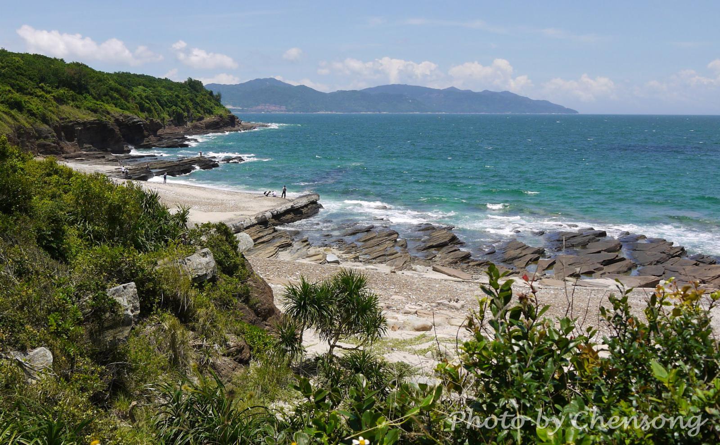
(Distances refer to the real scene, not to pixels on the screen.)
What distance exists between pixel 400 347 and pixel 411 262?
1331cm

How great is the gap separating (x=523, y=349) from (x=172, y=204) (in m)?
34.0

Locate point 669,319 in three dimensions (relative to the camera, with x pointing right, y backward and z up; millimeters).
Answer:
(2578, -3871, -803)

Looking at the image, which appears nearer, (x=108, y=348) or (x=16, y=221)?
(x=108, y=348)

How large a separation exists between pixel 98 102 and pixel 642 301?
78223 mm

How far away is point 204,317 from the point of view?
38.0ft

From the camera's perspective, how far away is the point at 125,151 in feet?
222

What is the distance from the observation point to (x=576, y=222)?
35.6 meters

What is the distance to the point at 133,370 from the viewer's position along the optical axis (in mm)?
8969

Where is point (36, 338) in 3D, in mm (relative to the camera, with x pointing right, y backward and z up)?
(-5347, -7684, -1914)

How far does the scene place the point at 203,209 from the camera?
113ft

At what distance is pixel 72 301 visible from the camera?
347 inches

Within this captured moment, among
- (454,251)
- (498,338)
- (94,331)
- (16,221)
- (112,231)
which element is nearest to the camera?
(498,338)

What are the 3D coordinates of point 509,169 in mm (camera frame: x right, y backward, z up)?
(19648, -61281, 7023)

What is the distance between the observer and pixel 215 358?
10711 millimetres

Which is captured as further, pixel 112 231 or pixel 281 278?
pixel 281 278

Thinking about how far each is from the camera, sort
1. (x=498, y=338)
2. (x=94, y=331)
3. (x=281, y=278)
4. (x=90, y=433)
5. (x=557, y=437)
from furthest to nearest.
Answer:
1. (x=281, y=278)
2. (x=94, y=331)
3. (x=90, y=433)
4. (x=498, y=338)
5. (x=557, y=437)

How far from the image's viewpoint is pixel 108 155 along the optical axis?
197 ft

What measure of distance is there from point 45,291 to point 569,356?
9.02m

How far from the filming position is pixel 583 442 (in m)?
2.68

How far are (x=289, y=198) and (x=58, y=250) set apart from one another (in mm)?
29028

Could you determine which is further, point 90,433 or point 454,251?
point 454,251

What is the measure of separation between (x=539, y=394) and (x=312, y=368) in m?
9.62
